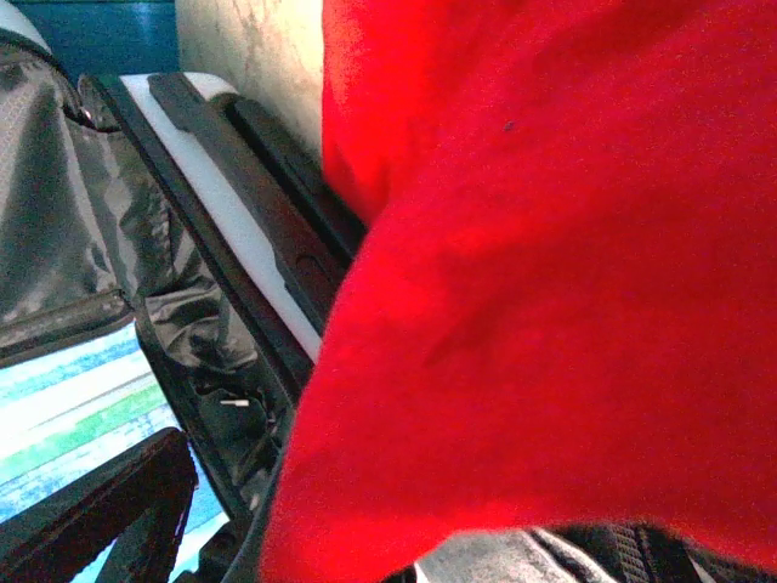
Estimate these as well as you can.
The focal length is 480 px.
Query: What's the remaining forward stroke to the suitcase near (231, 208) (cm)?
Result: 19.0
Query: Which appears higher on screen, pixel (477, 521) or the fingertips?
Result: the fingertips
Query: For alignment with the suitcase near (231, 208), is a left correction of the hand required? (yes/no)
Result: yes
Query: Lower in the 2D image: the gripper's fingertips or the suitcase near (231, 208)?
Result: the gripper's fingertips
